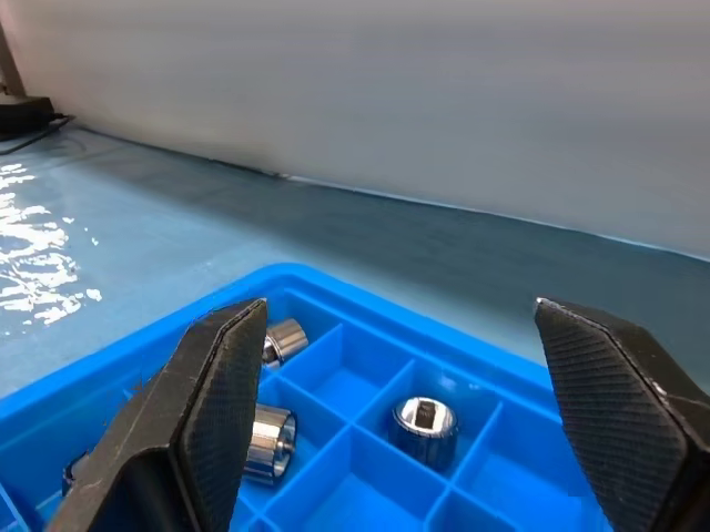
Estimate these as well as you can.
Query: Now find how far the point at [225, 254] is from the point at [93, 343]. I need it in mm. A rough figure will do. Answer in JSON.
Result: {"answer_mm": 157}
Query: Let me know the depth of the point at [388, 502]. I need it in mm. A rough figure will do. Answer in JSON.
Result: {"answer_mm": 195}
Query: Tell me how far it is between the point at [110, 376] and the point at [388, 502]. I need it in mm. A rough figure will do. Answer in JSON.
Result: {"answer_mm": 142}
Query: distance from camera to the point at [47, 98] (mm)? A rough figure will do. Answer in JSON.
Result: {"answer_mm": 869}
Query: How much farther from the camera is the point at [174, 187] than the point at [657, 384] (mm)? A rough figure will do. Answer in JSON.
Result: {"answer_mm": 559}
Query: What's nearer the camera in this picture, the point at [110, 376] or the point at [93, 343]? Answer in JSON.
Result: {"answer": "point at [110, 376]"}
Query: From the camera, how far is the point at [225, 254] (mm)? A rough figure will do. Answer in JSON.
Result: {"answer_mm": 442}
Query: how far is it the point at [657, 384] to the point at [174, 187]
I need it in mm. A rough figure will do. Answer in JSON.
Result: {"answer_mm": 647}
